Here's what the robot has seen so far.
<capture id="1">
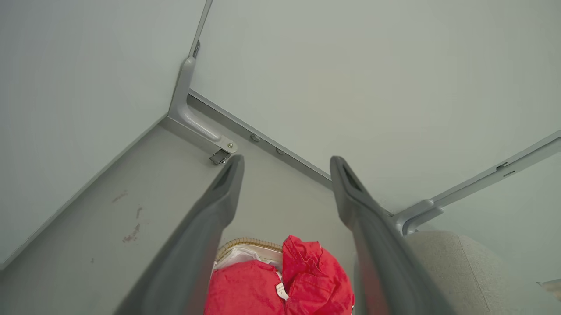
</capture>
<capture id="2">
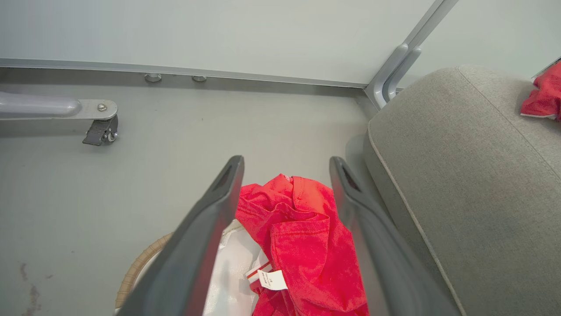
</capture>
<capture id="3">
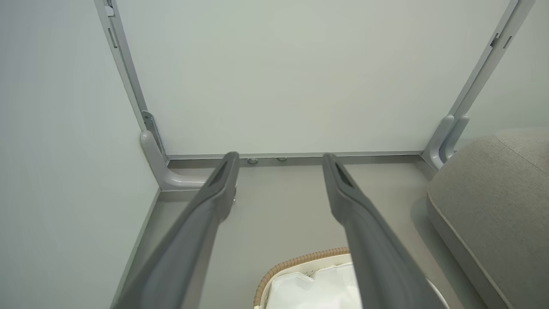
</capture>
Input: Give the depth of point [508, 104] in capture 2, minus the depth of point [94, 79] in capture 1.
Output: 7.0 cm
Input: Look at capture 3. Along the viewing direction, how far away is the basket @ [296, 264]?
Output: 37.6 cm
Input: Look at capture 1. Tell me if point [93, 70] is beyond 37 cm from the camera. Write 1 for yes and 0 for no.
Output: 0
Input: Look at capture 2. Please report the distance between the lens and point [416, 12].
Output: 55.5 cm
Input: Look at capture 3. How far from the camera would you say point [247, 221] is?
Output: 60.2 cm
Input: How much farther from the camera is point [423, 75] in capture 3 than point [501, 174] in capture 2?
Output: 31.1 cm
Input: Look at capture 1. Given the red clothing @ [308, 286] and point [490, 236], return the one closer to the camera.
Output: the red clothing @ [308, 286]
